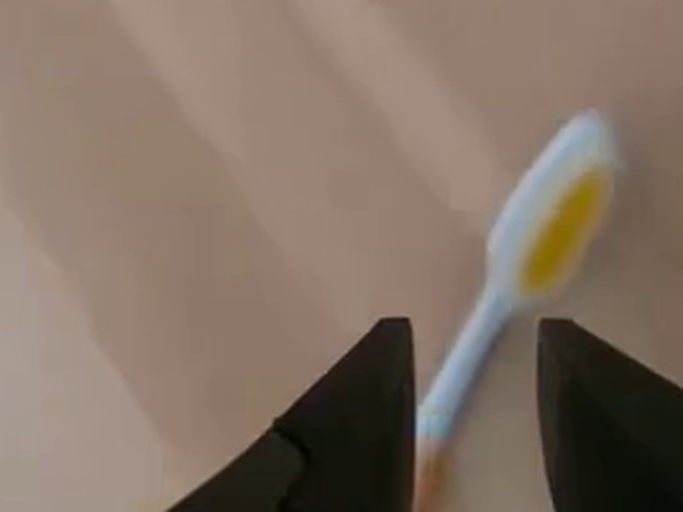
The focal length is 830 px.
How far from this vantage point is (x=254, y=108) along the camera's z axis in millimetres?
162

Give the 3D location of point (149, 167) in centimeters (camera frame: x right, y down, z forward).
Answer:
(-3.9, -1.8, 17.4)

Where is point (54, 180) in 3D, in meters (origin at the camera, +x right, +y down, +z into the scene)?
(-0.062, -0.017, 0.185)

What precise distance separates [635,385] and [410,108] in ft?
0.259

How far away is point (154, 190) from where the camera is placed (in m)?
0.174

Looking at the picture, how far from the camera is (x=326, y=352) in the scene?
0.527ft

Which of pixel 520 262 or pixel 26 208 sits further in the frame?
pixel 26 208

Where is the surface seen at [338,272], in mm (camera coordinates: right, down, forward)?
(0, 3, 158)

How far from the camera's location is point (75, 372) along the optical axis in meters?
0.188

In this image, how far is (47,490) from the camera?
0.195 metres

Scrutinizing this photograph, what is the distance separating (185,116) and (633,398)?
0.380ft

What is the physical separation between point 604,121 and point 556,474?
0.208 feet

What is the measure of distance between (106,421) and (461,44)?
0.110 meters

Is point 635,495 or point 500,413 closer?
point 635,495

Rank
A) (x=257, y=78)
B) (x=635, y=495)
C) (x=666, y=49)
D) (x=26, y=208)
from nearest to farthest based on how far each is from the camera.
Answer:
(x=635, y=495), (x=666, y=49), (x=257, y=78), (x=26, y=208)

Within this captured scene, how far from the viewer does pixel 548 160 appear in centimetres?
13.8

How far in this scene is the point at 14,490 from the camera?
0.199 m

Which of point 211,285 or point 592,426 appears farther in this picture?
point 211,285

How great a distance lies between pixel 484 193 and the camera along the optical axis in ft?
0.473

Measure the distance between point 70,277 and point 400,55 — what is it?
0.089 m

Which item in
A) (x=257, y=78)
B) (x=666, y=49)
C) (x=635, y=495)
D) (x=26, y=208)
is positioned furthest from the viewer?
(x=26, y=208)

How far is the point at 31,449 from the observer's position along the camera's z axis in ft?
0.642

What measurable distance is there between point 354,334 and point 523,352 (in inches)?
1.27
